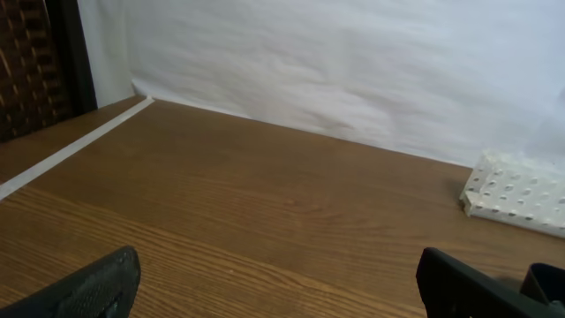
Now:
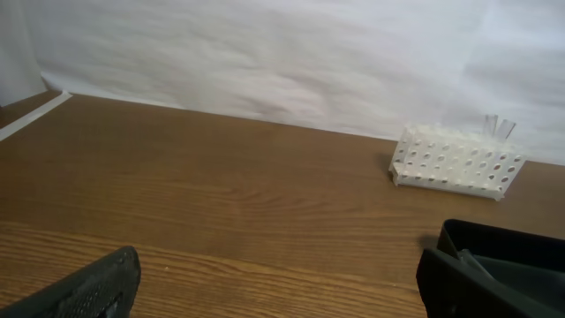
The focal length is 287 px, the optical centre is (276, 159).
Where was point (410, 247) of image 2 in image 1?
hidden
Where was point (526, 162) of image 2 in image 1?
out of view
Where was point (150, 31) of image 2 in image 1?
[228, 45]
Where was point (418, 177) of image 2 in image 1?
[495, 209]
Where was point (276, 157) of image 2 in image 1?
[338, 174]
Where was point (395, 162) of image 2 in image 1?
[468, 191]
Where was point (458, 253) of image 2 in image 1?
[549, 303]
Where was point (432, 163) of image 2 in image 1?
[514, 197]
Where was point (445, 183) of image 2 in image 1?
[529, 220]
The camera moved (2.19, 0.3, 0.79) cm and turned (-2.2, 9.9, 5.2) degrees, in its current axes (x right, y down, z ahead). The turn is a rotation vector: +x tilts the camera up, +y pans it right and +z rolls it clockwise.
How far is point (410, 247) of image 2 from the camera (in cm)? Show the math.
In image 1: hidden, so can't triangulate
Depth ≈ 35.3 cm
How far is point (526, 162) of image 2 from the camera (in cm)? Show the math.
In image 1: out of view, so can't triangulate
Depth ≈ 61.6 cm
